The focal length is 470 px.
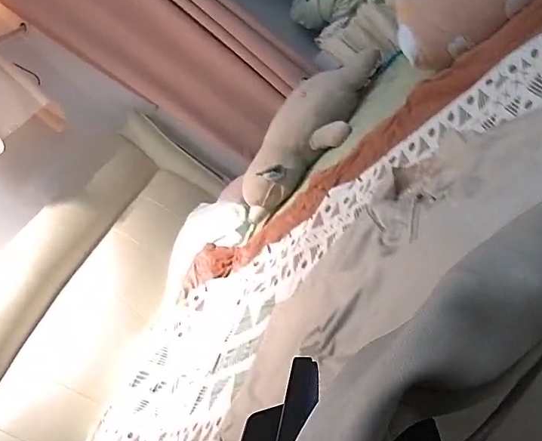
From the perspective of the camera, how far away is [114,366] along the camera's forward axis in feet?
4.555

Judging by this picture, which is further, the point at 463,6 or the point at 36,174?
the point at 36,174

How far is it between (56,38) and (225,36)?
761mm

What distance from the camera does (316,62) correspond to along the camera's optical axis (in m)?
1.653

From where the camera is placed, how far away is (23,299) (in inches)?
53.30

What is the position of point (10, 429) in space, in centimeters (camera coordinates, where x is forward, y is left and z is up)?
(111.2, 75.1, -55.8)

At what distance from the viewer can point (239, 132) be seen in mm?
1875

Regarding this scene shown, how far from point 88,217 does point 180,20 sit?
0.778 m

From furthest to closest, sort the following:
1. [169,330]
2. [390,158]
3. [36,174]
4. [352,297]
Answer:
[36,174] > [169,330] > [390,158] > [352,297]

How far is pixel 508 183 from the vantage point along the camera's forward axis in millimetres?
386

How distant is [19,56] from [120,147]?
631 mm

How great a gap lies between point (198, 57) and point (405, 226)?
141.7 centimetres

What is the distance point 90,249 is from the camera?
159.5 centimetres

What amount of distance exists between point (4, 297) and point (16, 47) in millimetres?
1100

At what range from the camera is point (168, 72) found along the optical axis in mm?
1781

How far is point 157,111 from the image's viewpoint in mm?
1939

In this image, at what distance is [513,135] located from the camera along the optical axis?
434 millimetres

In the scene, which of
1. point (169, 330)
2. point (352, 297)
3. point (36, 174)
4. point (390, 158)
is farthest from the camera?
point (36, 174)

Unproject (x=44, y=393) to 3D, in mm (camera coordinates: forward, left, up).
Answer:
(1221, 674, -480)

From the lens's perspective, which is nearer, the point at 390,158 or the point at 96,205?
the point at 390,158

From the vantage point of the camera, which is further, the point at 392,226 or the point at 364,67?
the point at 364,67

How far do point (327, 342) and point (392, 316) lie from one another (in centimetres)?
8.9

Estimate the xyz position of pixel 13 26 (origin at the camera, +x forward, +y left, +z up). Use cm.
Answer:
(177.4, 115.5, 85.5)
